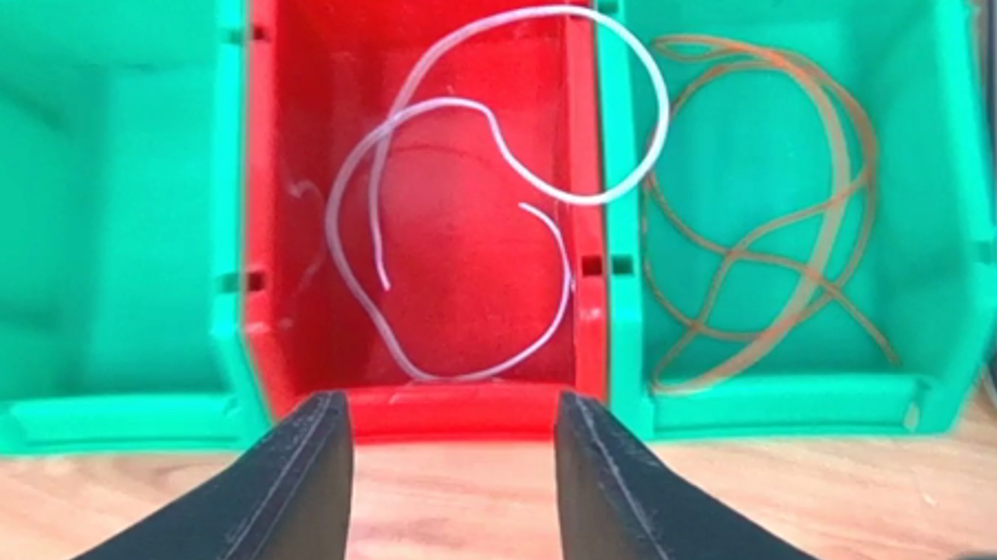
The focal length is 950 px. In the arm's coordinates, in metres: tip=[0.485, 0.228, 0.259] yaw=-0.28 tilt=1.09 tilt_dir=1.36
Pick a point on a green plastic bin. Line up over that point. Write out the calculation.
Green plastic bin: at (82, 243)
Where the gripper would land: (534, 465)
Gap right in the picture ≈ -0.194 m
Gap up in the picture ≈ 0.095 m
Picture right, in the arm's axes = (cos(yaw), sin(yaw)) = (cos(-0.28), sin(-0.28)) = (0.961, -0.276)
Picture up, in the arm's axes = (-sin(yaw), cos(yaw)) = (0.276, 0.961)
Move = gap right × picture right + gap up × picture up = -0.194 × (0.961, -0.276) + 0.095 × (0.276, 0.961) = (-0.160, 0.145) m
Target = tip + move = (0.485, 0.228) + (-0.160, 0.145) = (0.325, 0.373) m
Length of the move = √((-0.160)² + 0.145²) = 0.216 m
Lined up to begin with (within 0.02 m)? 0.216 ≥ 0.02, so no
